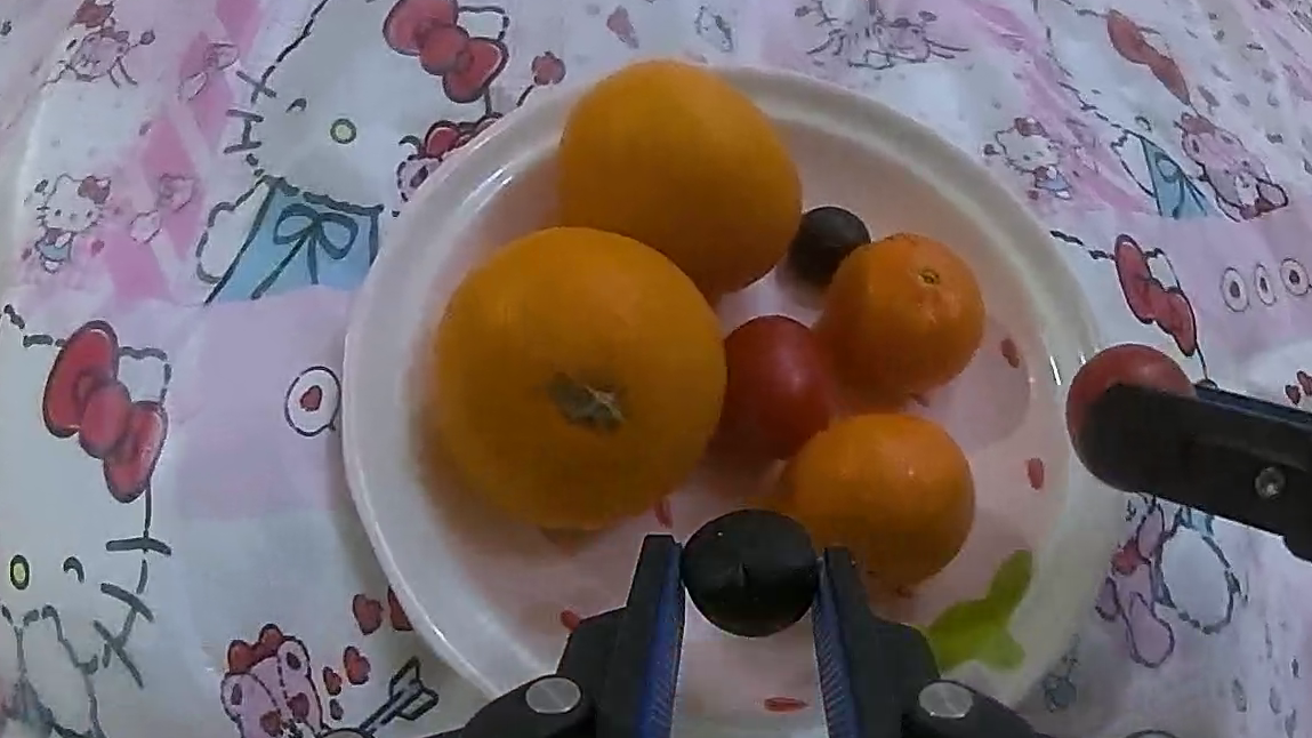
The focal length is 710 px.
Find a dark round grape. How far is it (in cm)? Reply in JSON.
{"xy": [749, 563], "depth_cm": 11.2}
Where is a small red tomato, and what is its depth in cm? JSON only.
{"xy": [781, 388], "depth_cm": 15.9}
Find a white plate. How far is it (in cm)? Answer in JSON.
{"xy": [483, 584], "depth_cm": 13.6}
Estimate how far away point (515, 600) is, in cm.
13.9
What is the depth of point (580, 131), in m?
0.154
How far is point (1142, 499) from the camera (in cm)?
18.4
